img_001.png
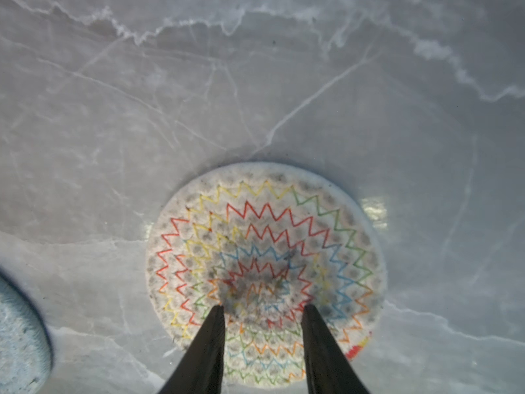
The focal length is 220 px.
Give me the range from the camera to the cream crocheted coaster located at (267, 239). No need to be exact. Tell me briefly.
9 cm from the camera.
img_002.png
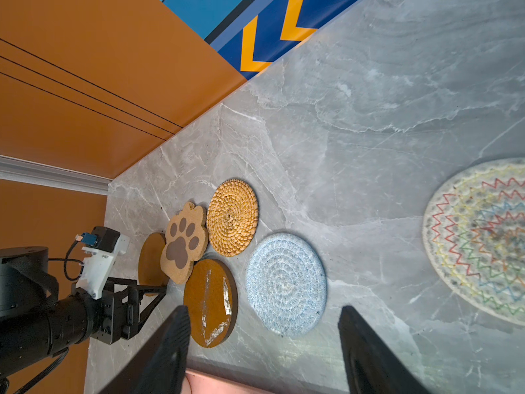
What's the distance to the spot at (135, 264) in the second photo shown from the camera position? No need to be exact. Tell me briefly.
I'd say 50 cm.
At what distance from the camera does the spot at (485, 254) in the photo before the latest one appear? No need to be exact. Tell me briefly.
It's 8 cm away.
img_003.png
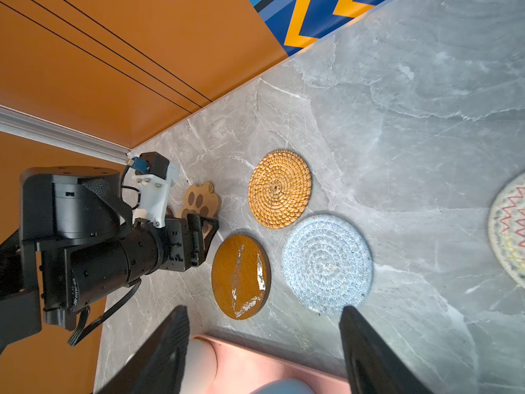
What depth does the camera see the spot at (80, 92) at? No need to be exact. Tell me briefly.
The depth is 48 cm.
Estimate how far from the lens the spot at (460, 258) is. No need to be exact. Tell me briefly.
Roughly 19 cm.
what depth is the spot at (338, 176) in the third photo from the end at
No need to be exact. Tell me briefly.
Somewhere near 8 cm.
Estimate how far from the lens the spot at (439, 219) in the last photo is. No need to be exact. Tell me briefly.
That's 20 cm.
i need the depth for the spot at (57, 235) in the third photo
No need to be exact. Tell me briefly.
Roughly 19 cm.
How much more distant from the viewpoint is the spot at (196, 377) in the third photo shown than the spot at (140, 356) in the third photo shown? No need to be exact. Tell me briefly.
23 cm farther.
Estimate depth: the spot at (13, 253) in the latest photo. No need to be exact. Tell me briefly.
Looks like 20 cm.
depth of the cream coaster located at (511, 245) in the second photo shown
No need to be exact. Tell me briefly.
Its depth is about 15 cm.
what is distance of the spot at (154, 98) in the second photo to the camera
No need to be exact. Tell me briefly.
Its depth is about 43 cm.
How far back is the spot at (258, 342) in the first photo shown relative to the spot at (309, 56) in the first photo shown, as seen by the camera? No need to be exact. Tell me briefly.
Estimated 3 cm.
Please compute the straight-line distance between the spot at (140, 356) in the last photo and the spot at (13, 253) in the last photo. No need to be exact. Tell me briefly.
Roughly 22 cm.
